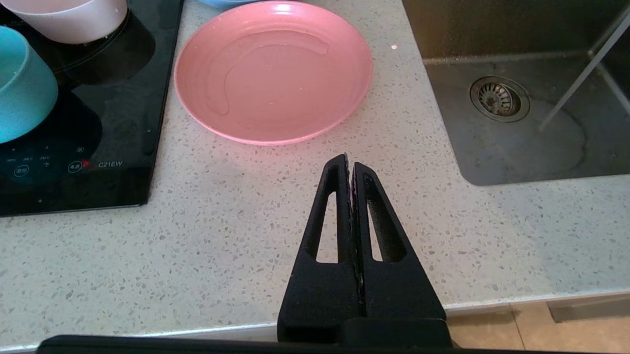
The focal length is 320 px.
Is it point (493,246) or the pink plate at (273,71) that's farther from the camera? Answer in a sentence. Ranking point (493,246) and the pink plate at (273,71) by depth, the farther comes out as the pink plate at (273,71).
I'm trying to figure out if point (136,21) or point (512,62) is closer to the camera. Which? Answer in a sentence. Of point (136,21) and point (512,62), the shallower in depth is point (136,21).
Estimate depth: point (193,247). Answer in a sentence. In camera coordinates, point (193,247) has a depth of 27 cm.
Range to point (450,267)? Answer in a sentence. The camera sees point (450,267) at a depth of 26 cm.
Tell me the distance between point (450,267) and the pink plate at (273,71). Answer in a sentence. As the crow flies, point (450,267) to the pink plate at (273,71) is 27 cm.
